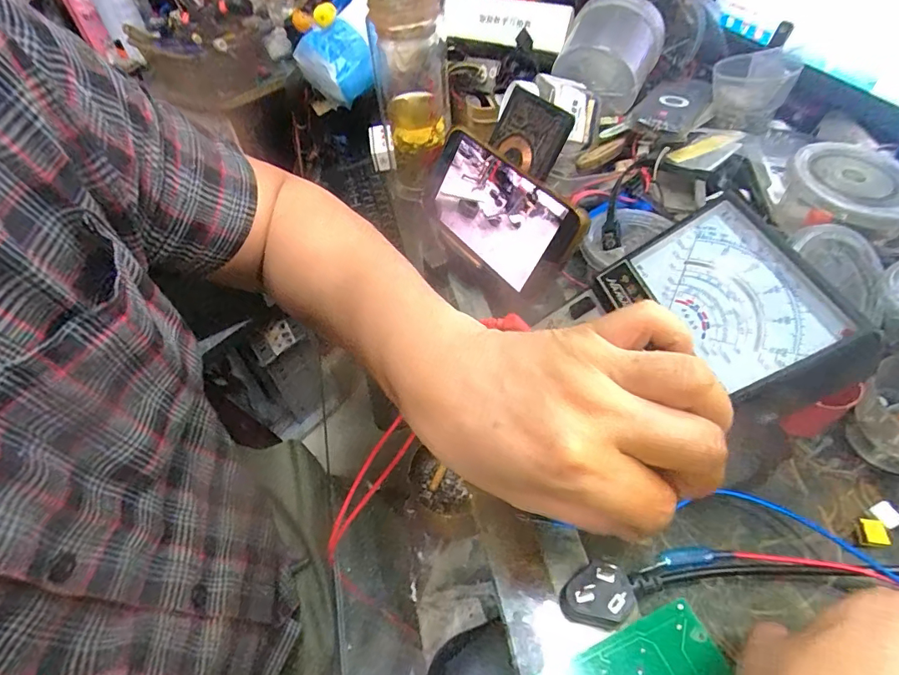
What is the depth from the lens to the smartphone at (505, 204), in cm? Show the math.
Opposite edges: (431, 174), (564, 265)
Physical span across the view ≈ 13.2 cm
Span in pixels = √((564 − 431)² + (265 − 174)²) = 161 px
Focal length ≈ 480 px
Depth = focal length × physical span / span in pixels = 480 × 13.2 / 161 = 39.4 cm
